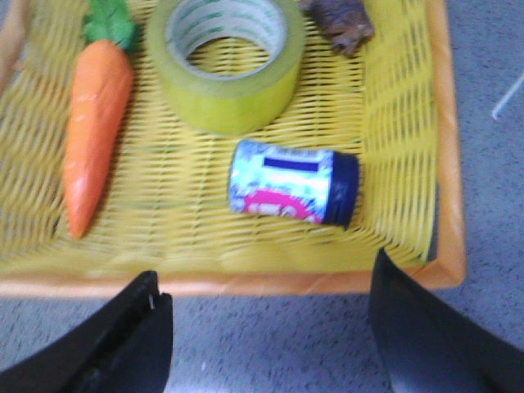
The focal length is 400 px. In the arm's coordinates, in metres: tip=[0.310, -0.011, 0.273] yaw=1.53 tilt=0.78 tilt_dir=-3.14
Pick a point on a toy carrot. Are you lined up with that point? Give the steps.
Toy carrot: pixel (93, 123)
Going straight down, the gripper lands at: (281, 336)
Gap right in the image ~ -0.125 m
Gap up in the image ~ 0.140 m
Image right, in the arm's axes = (cos(yaw), sin(yaw)) = (cos(1.53), sin(1.53)) = (0.041, 0.999)
Image up, in the arm's axes = (-sin(yaw), cos(yaw)) = (-0.999, 0.041)
Move = gap right * image right + gap up * image up = -0.125 * (0.041, 0.999) + 0.140 * (-0.999, 0.041) = (-0.145, -0.119) m
Goal = tip + move = (0.310, -0.011) + (-0.145, -0.119) = (0.165, -0.130) m
Distance to move = sqrt((-0.145)**2 + (-0.119)**2) = 0.188 m
Lined up (within 0.02 m)? 0.188 >= 0.02, so no
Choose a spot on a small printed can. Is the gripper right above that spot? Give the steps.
Small printed can: pixel (293, 182)
Going straight down, the gripper lands at: (281, 336)
Gap right in the image ~ 0.012 m
Gap up in the image ~ 0.084 m
Image right, in the arm's axes = (cos(yaw), sin(yaw)) = (cos(1.53), sin(1.53)) = (0.041, 0.999)
Image up, in the arm's axes = (-sin(yaw), cos(yaw)) = (-0.999, 0.041)
Move = gap right * image right + gap up * image up = 0.012 * (0.041, 0.999) + 0.084 * (-0.999, 0.041) = (-0.083, 0.015) m
Goal = tip + move = (0.310, -0.011) + (-0.083, 0.015) = (0.227, 0.004) m
Distance to move = sqrt((-0.083)**2 + 0.015**2) = 0.084 m
Lined up (within 0.02 m)? 0.084 >= 0.02, so no
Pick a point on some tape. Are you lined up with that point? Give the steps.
Tape: pixel (228, 60)
Going straight down, the gripper lands at: (281, 336)
Gap right in the image ~ -0.036 m
Gap up in the image ~ 0.218 m
Image right, in the arm's axes = (cos(yaw), sin(yaw)) = (cos(1.53), sin(1.53)) = (0.041, 0.999)
Image up, in the arm's axes = (-sin(yaw), cos(yaw)) = (-0.999, 0.041)
Move = gap right * image right + gap up * image up = -0.036 * (0.041, 0.999) + 0.218 * (-0.999, 0.041) = (-0.219, -0.027) m
Goal = tip + move = (0.310, -0.011) + (-0.219, -0.027) = (0.091, -0.038) m
Distance to move = sqrt((-0.219)**2 + (-0.027)**2) = 0.221 m
Lined up (within 0.02 m)? 0.221 >= 0.02, so no
